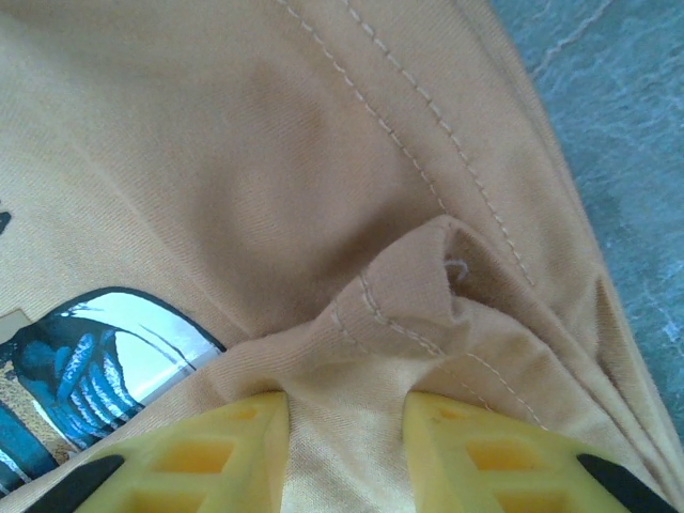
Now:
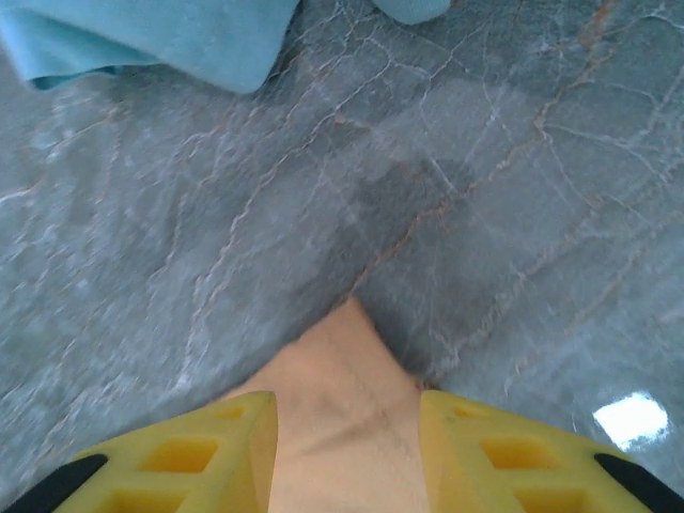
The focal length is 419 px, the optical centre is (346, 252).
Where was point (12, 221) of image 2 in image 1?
out of view
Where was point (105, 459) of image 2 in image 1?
on the gripper
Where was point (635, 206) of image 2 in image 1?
out of view
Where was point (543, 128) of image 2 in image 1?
out of view
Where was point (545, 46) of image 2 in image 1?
out of view
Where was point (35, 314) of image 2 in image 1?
out of view
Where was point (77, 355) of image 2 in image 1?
out of view
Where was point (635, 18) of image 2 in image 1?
out of view
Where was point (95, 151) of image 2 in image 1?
out of view
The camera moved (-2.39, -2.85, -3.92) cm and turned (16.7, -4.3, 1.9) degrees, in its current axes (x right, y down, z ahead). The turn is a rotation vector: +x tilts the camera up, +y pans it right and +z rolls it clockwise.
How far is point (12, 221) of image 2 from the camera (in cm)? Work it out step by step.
In image 1: out of view, so can't triangulate
Estimated depth ~ 12.5 cm
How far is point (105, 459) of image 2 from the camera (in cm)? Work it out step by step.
In image 1: it moves with the camera, so can't triangulate
Estimated depth ~ 6.3 cm
